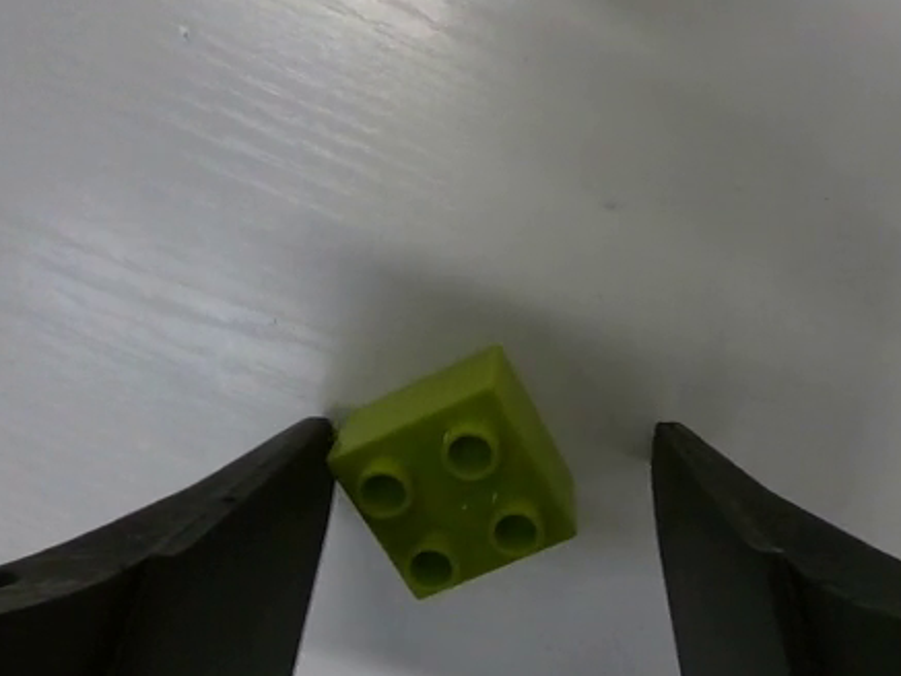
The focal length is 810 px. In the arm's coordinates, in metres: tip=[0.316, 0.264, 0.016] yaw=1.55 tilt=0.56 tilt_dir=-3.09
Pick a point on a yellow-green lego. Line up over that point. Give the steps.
Yellow-green lego: pixel (450, 464)
Where the gripper would land: (489, 440)
Offset right in the image: about -0.003 m
Offset up in the image: about 0.008 m, after correcting for the viewing angle (in raw pixels, the point is below the landing spot)
Image right, in the arm's axes = (cos(yaw), sin(yaw)) = (cos(1.55), sin(1.55)) = (0.021, 1.000)
Image up, in the arm's axes = (-sin(yaw), cos(yaw)) = (-1.000, 0.021)
Move = offset right * image right + offset up * image up = -0.003 * (0.021, 1.000) + 0.008 * (-1.000, 0.021) = (-0.008, -0.003) m
Target = tip + move = (0.316, 0.264) + (-0.008, -0.003) = (0.308, 0.261) m
Length of the move = sqrt((-0.008)^2 + (-0.003)^2) = 0.009 m
Lined up already (within 0.02 m)? 0.009 < 0.02, so yes
